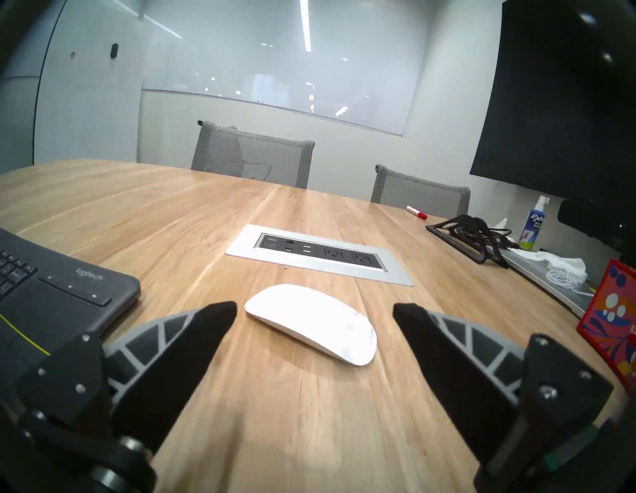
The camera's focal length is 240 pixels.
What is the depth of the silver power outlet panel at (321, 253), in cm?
35.6
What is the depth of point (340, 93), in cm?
230.3
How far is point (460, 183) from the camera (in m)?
1.44
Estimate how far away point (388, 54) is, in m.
2.17
